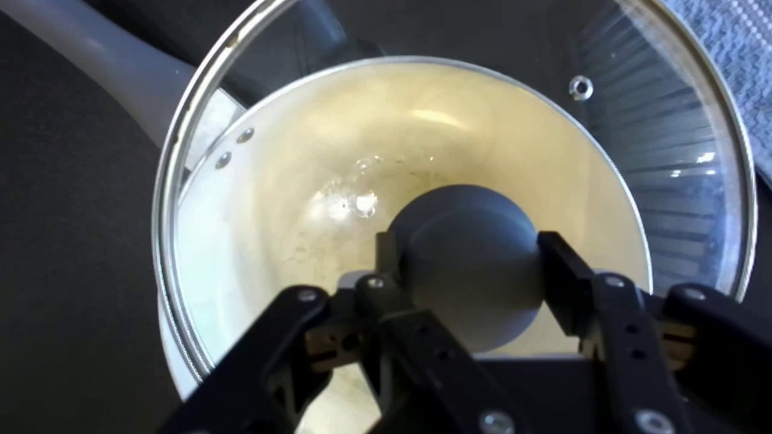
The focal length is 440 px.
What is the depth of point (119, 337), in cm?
31.4
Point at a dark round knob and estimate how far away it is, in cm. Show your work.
Position in the image: (470, 272)
Edge pixels: (403, 209), (536, 313)
Span in the image = √((536 - 403)² + (313 - 209)²) = 169 px
Physical span ≈ 5.9 cm
Depth = focal length · physical span / span in the image = 440 · 5.9 / 169 = 15.4 cm
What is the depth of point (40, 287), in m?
0.31
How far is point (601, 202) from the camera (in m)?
0.21
